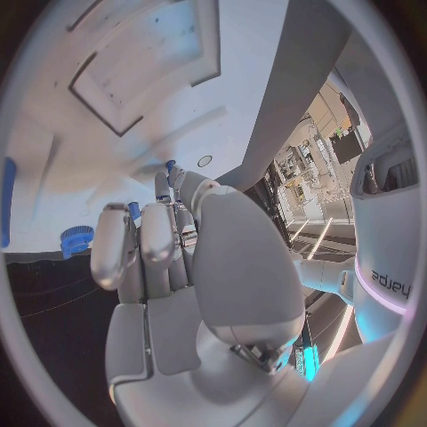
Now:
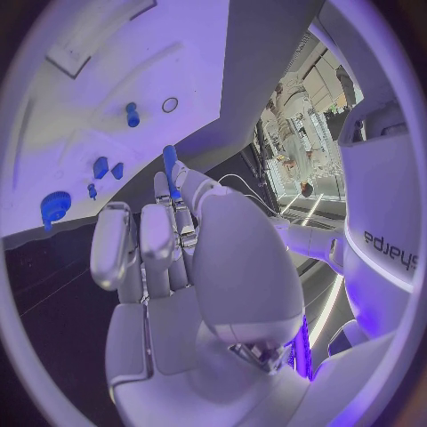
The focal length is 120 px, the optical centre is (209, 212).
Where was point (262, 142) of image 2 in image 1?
[274, 177]
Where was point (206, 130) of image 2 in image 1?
[228, 175]
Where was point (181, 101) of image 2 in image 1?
[214, 158]
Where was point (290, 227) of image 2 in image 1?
[303, 262]
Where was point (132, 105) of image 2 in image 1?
[172, 162]
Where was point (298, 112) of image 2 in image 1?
[304, 139]
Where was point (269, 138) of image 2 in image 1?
[277, 166]
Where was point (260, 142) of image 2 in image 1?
[271, 177]
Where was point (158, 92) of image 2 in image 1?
[197, 151]
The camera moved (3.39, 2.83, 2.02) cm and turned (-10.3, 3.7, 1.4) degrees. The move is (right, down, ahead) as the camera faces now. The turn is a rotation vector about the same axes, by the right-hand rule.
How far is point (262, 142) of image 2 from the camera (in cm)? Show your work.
Same point in image 1: (274, 177)
Lens distortion: too large to triangulate
Estimated depth ≈ 57.7 cm
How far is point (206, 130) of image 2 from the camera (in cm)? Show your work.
Same point in image 1: (228, 175)
Lens distortion: too large to triangulate
Estimated depth ≈ 26.0 cm
